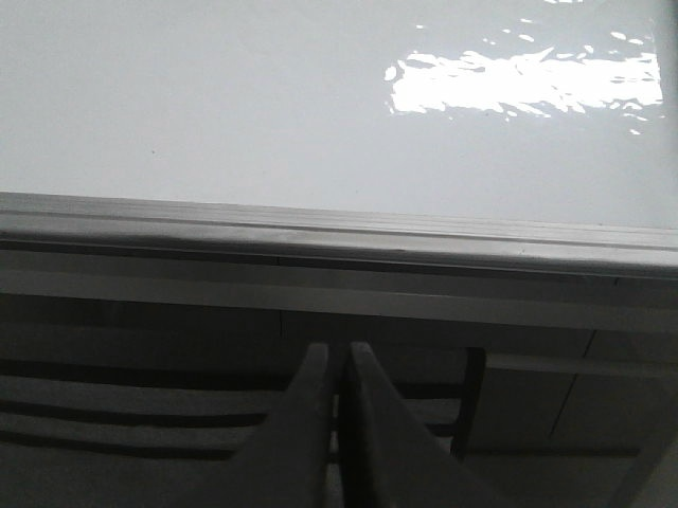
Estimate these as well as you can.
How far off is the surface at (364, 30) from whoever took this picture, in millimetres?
262 mm
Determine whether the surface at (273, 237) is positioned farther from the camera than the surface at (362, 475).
yep
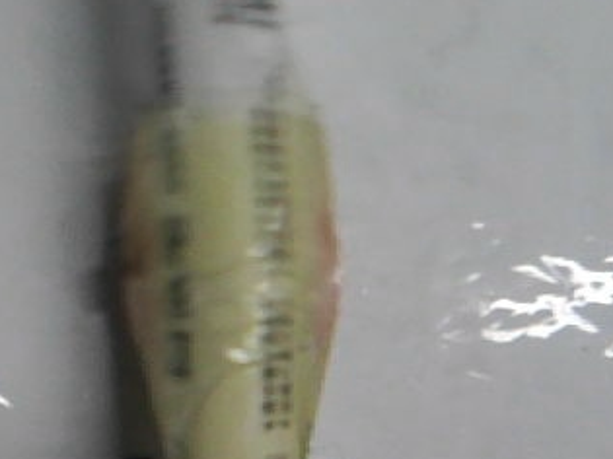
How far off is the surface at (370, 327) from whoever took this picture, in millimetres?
148 mm
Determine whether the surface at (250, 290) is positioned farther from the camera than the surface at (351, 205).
nope
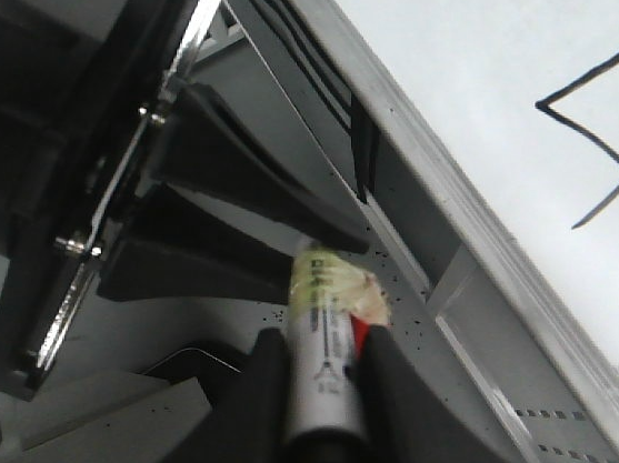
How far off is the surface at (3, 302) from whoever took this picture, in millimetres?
155 mm
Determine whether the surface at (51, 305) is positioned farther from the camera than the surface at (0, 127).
yep
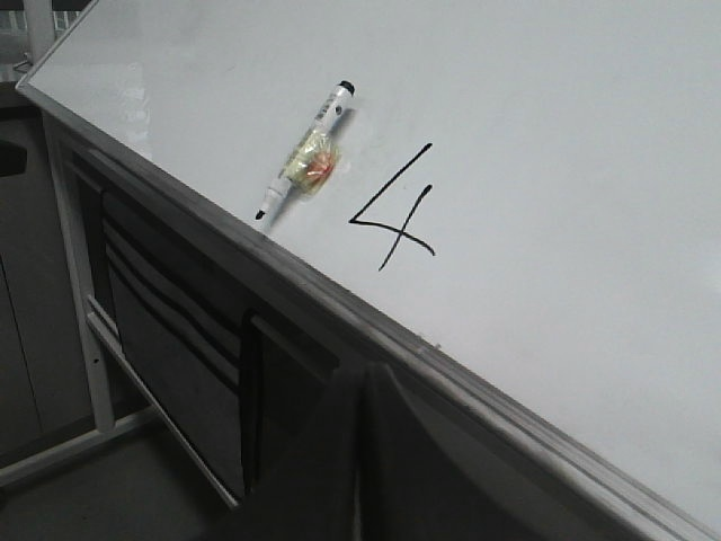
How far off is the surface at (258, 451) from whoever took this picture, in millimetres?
643 mm
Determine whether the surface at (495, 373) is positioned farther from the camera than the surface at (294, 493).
yep
